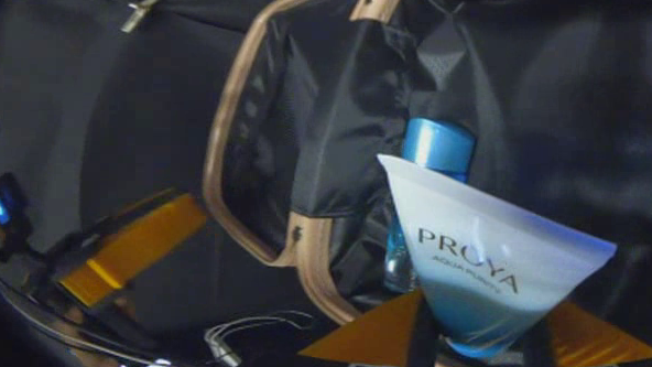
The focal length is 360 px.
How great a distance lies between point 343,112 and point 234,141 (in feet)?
0.787

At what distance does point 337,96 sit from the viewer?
0.214 m

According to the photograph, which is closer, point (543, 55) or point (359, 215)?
point (543, 55)

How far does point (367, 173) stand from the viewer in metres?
0.234

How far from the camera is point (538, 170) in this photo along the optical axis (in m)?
0.167

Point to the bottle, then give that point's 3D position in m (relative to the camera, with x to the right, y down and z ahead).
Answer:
[435, 149], at (0.064, -0.023, 0.198)

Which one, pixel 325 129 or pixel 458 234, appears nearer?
pixel 458 234

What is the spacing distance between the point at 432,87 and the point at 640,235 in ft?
0.571

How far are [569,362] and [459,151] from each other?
155 mm

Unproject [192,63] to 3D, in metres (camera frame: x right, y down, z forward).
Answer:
(-0.384, -0.330, 0.835)

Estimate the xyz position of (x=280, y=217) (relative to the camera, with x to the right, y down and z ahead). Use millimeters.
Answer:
(-41, 33, 304)

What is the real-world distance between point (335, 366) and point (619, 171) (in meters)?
0.160

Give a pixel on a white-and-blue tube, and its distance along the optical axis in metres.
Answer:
(487, 254), 0.076 metres

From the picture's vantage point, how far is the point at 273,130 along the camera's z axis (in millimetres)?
342

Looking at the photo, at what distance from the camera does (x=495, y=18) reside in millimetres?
192

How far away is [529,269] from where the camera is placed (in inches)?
2.75

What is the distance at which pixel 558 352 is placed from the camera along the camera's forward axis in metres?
0.075

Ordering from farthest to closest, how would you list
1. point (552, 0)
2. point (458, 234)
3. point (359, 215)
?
point (359, 215) > point (552, 0) > point (458, 234)

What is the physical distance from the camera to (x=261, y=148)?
35.9 centimetres
